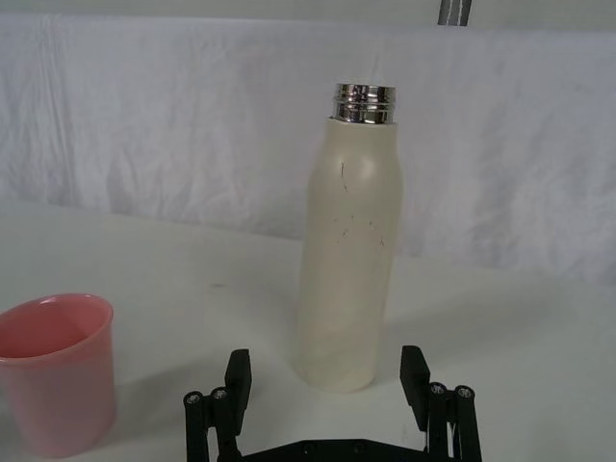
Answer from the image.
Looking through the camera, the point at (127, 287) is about 0.427 m away.
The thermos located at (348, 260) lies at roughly 0.261 m from the camera.
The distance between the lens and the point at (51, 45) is 0.612 m.
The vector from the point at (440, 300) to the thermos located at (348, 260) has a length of 0.230 m.
